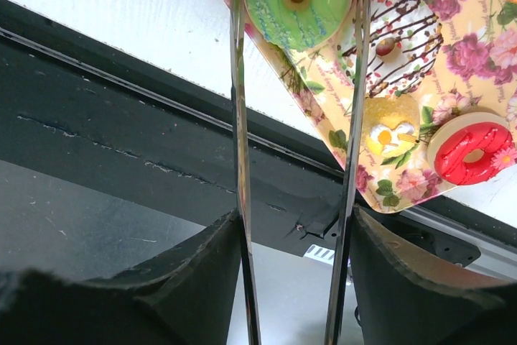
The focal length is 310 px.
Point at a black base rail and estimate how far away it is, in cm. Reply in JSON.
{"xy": [136, 144], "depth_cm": 29.6}
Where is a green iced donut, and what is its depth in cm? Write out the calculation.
Pixel: (298, 18)
Edge pixels: (255, 26), (339, 26)
Apparent size = 339 − 255 = 84 px
Real size ≈ 5.3 cm
Distance = focal length × real size / apparent size = 310 × 5.3 / 84 = 19.6 cm
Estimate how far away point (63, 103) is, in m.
0.27
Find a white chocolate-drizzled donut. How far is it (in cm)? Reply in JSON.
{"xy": [395, 39], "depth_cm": 20.1}
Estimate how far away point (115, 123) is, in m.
0.28
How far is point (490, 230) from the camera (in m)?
0.38
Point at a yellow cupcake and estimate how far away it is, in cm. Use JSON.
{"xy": [391, 133], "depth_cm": 23.9}
